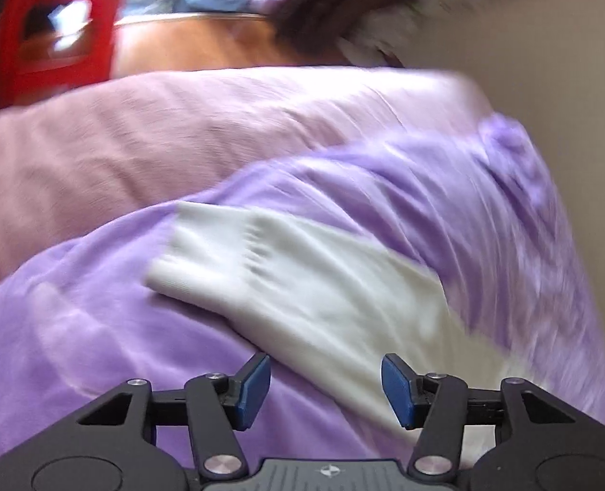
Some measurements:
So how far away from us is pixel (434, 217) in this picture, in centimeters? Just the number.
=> 36.4
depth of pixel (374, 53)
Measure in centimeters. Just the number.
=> 164.6
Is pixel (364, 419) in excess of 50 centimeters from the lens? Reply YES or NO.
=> NO
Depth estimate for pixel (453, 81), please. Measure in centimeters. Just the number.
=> 98.5
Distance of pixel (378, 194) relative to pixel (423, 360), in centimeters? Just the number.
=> 16.0
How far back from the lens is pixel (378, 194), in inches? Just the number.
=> 13.2
